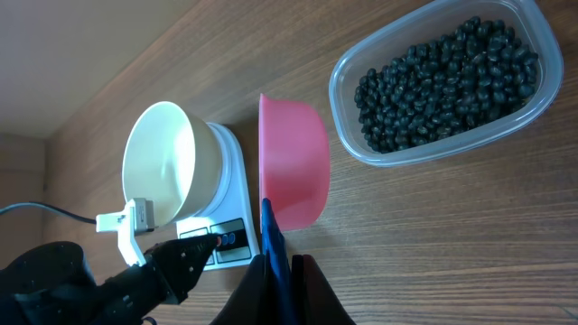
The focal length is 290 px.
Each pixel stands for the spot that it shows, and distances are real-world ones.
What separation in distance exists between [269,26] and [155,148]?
253 mm

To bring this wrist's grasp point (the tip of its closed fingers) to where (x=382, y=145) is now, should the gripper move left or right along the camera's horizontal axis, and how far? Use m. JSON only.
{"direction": "right", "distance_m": 0.091}

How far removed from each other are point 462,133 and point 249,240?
0.910ft

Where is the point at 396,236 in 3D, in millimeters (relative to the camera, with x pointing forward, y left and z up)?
(301, -114, -77)

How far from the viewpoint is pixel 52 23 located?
539 millimetres

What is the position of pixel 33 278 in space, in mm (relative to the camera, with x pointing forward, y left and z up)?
(233, 203, -94)

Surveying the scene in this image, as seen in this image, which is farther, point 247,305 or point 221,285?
point 221,285

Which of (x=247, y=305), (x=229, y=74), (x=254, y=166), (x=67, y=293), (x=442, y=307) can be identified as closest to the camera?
(x=247, y=305)

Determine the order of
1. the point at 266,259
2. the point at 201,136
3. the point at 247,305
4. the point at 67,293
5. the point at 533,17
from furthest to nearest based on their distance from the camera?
1. the point at 201,136
2. the point at 67,293
3. the point at 533,17
4. the point at 266,259
5. the point at 247,305

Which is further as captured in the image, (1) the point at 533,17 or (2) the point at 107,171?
(2) the point at 107,171

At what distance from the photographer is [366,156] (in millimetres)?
252

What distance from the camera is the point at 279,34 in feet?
1.388

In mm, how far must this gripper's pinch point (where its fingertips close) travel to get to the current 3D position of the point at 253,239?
302

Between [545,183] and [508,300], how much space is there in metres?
0.102

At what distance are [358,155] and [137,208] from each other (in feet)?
0.841

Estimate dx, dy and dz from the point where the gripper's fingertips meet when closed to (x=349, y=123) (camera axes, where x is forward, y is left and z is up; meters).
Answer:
(0.184, -0.061, 0.072)

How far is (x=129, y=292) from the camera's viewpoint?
0.996 ft

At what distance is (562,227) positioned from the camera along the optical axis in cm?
23.0

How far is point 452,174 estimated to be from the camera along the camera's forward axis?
0.911ft

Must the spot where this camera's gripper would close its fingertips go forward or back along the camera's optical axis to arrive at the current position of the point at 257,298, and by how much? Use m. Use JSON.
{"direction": "back", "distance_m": 0.029}

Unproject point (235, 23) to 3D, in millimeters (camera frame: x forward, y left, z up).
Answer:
(481, 83, 228)

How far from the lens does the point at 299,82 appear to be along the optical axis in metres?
0.393

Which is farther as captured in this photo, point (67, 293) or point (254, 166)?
point (254, 166)

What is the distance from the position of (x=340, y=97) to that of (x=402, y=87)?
2.20 inches

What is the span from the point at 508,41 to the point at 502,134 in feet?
0.247

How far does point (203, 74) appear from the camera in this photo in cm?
51.3

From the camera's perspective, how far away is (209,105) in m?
0.496
